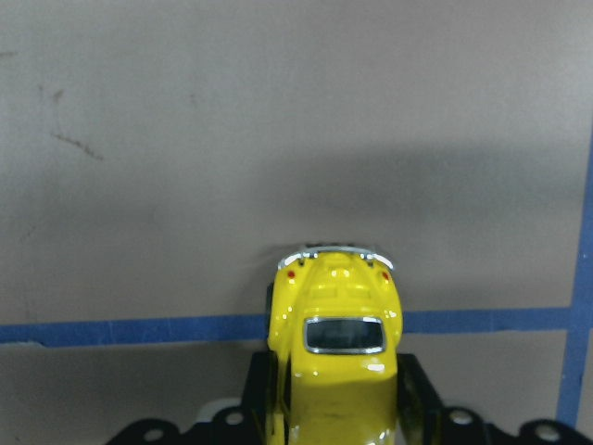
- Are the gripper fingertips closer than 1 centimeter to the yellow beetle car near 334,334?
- no
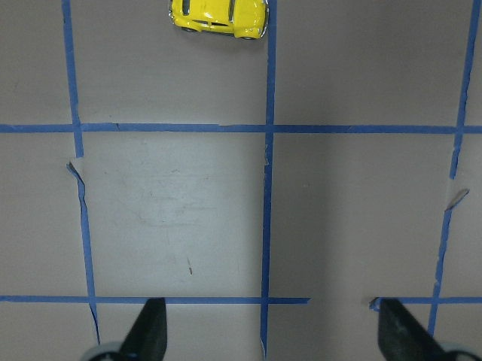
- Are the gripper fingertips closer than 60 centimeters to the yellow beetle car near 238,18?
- yes
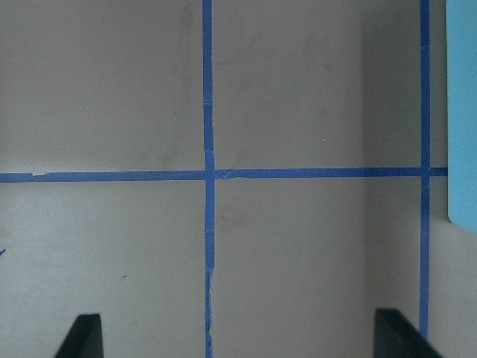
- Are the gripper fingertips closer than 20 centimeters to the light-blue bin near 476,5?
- no
